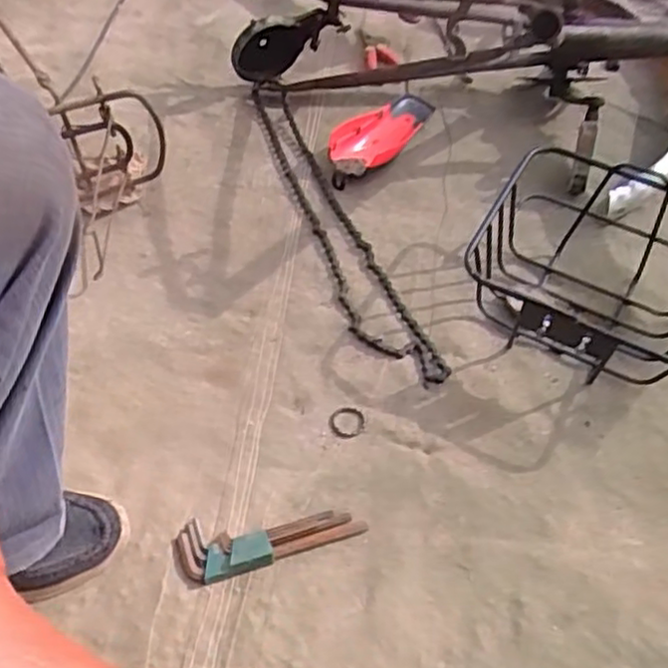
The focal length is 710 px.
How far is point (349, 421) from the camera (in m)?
0.767
